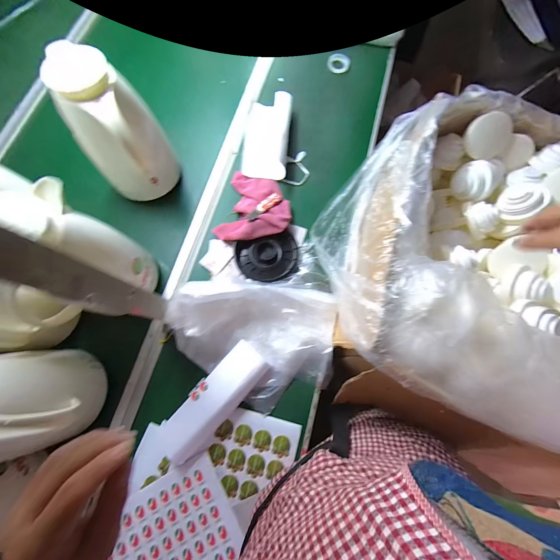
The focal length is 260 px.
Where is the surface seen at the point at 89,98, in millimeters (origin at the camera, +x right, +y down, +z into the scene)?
(-297, -283, 401)

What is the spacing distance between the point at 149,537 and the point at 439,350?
57.0 cm

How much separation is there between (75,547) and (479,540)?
0.911 ft

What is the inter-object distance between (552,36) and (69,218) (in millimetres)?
2085

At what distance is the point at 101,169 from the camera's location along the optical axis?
0.53 m

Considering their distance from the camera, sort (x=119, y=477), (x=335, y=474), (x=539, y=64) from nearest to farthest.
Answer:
(x=119, y=477)
(x=335, y=474)
(x=539, y=64)

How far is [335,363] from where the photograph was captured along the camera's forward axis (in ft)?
1.82

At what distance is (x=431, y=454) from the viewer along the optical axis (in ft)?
1.37

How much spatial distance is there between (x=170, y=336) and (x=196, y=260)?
17.4cm

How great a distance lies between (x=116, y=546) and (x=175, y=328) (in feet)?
1.21

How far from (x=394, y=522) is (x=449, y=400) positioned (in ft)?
0.73

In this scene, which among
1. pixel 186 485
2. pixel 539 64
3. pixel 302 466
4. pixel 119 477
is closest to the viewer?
pixel 119 477

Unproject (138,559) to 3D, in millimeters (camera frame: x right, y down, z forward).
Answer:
(-238, 470, 433)

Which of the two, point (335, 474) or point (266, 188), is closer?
point (335, 474)

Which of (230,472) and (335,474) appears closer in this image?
(335,474)

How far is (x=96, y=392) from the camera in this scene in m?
0.48

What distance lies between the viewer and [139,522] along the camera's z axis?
446mm

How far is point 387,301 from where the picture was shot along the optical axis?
384 mm

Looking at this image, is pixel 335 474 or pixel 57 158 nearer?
pixel 335 474

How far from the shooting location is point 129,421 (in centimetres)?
49.2

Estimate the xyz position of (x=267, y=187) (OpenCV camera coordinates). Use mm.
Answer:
(-30, -228, 632)

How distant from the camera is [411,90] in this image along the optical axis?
1271 mm

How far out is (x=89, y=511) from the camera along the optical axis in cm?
18.9
